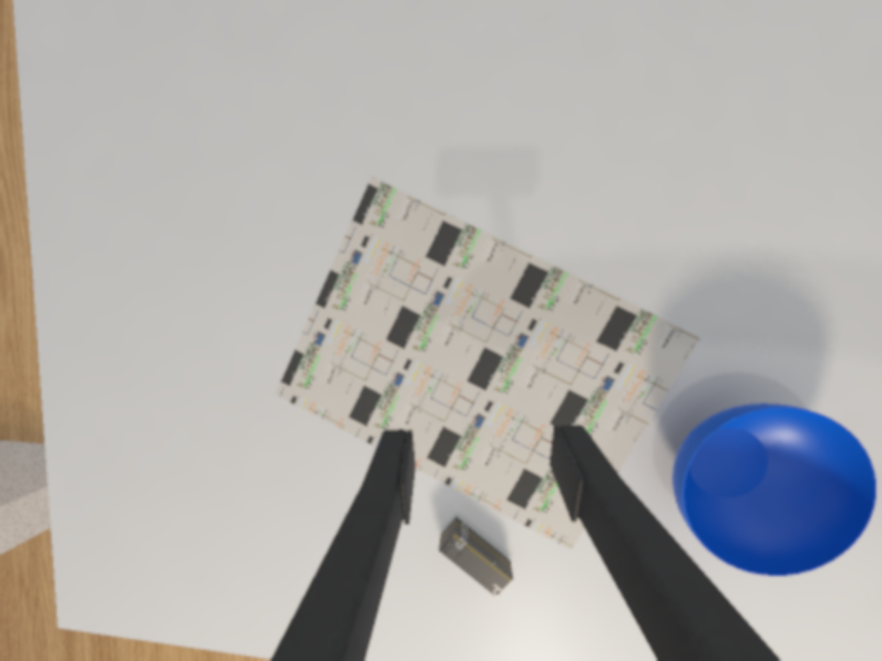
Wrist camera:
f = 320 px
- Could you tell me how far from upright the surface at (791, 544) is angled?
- Roughly 25°.
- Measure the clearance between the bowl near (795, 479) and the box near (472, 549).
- Roughly 13.8 cm.
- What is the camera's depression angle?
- Roughly 83°.
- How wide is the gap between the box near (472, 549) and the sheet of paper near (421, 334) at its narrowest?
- Roughly 2.2 cm.
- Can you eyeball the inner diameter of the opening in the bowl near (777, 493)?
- Roughly 11.8 cm.
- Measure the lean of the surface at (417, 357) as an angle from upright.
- Roughly 90°.
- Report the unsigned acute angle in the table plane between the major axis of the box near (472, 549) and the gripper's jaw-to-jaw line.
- Roughly 40°.
